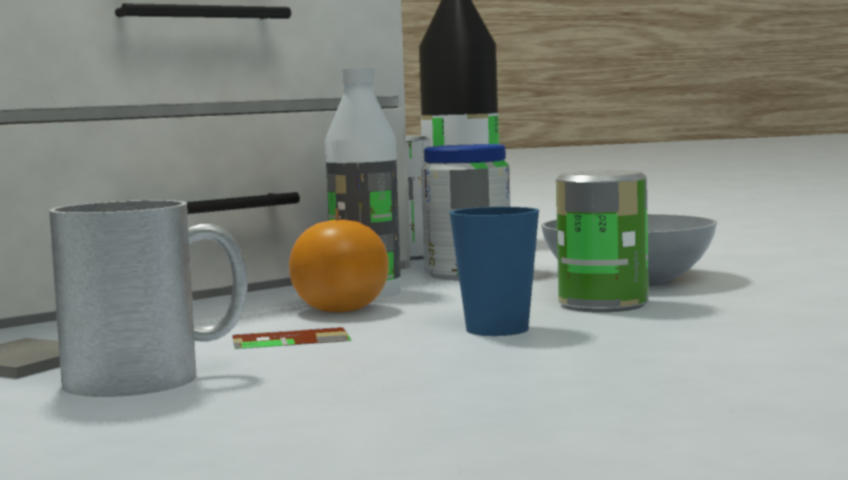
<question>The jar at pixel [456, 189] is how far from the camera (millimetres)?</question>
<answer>1157 millimeters</answer>
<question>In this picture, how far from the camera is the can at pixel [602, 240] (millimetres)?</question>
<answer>969 millimeters</answer>
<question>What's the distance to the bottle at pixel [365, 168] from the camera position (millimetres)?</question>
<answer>1070 millimeters</answer>
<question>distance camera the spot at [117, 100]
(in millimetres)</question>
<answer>1036 millimeters</answer>
